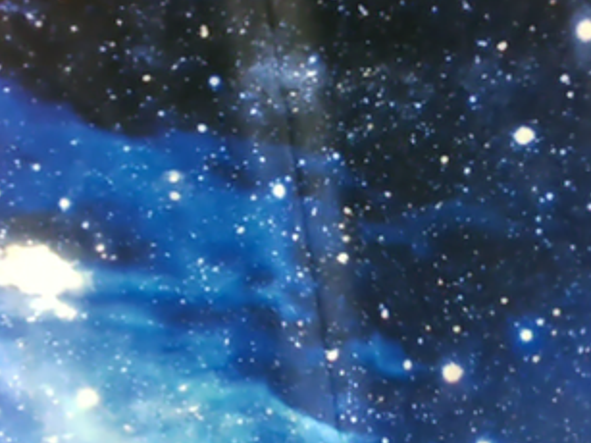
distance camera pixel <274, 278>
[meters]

0.401 meters

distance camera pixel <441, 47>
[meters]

0.389 meters

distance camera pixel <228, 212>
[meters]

0.403 meters

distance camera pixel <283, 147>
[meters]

0.398 meters

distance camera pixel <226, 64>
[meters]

0.401 meters

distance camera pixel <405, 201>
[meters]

0.394 meters

